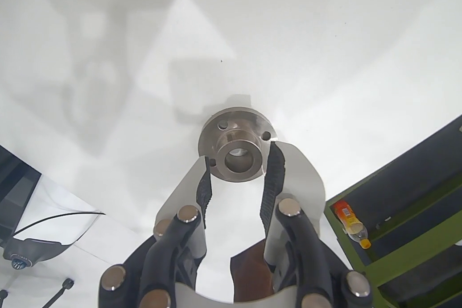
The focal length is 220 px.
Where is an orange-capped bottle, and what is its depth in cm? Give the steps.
Position in the image: (351, 220)
Edges: (336, 203), (368, 247)
Size in pixels = sqrt((368 - 336)^2 + (247 - 203)^2) = 54 px
Physical size: about 20.7 cm
Depth = focal length * physical size / size in pixels = 220 * 20.7 / 54 = 84.3 cm
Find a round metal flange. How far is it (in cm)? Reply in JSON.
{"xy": [235, 151], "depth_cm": 13.9}
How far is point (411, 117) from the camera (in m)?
0.155
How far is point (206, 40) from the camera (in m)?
0.124
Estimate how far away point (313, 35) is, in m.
0.125
